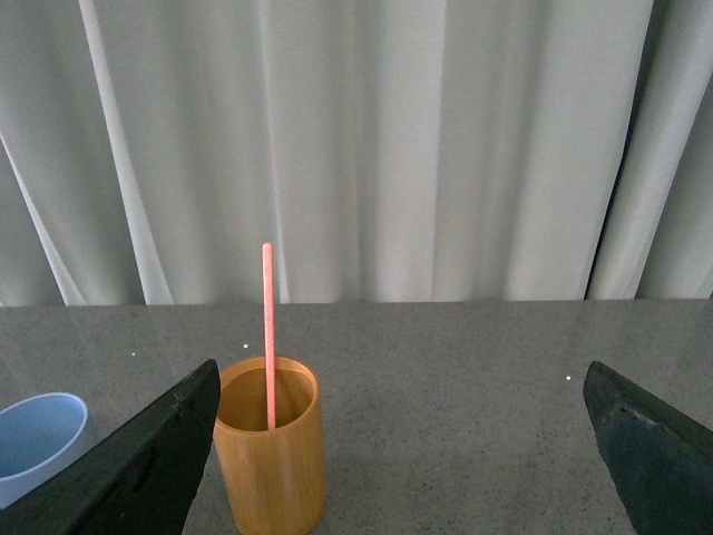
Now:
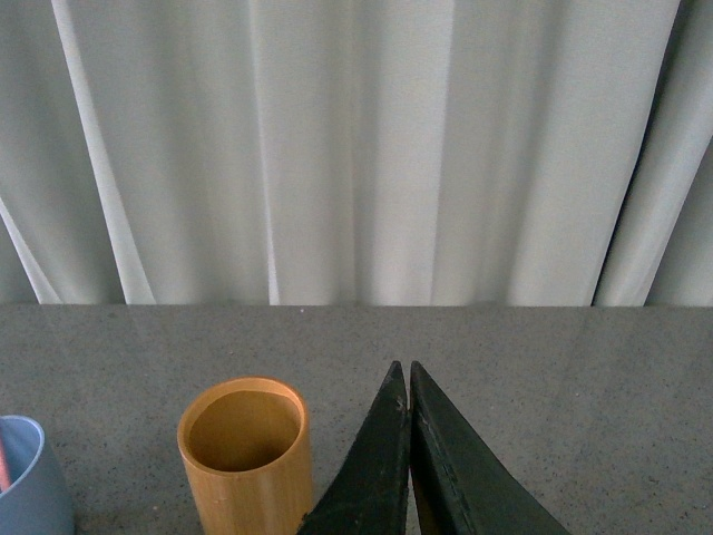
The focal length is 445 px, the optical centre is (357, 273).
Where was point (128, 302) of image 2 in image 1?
[148, 303]
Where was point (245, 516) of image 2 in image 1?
[266, 473]
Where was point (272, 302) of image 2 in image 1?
[282, 300]
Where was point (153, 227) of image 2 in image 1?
[172, 231]
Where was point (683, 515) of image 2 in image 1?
hidden
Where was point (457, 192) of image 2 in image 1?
[453, 193]
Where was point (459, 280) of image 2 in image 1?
[458, 276]
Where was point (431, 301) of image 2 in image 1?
[432, 297]
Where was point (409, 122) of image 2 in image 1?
[407, 129]
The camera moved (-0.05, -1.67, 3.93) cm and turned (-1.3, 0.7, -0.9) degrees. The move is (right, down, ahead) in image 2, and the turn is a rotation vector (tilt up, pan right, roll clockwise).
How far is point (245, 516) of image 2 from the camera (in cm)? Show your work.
In image 1: (266, 473)
Lens distortion: small
With the camera's turn undone = (266, 473) rotated by (1.3, -0.7, 0.9) degrees = (258, 460)
Shift in y = 460 - 516 = -56 px
Pixels from centre = 460 - 273 = 187 px
Depth = (focal length * move down - pixels from centre * move ahead) / shift = (445 * (-1.67) - 187 * 3.93) / (-56) = (-743.15 - 734.91) / (-56) = -1478.06 / (-56) = 26.4 cm
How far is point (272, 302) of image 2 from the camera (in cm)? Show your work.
In image 1: (282, 300)
Lens distortion: small
With the camera's turn undone = (282, 300) rotated by (1.3, -0.7, 0.9) degrees = (276, 289)
Shift in y = 289 - 302 = -13 px
Pixels from centre = 289 - 273 = 16 px
Depth = (focal length * move down - pixels from centre * move ahead) / shift = (445 * (-1.67) - 16 * 3.93) / (-13) = (-743.15 - 62.88) / (-13) = -806.03 / (-13) = 62.0 cm
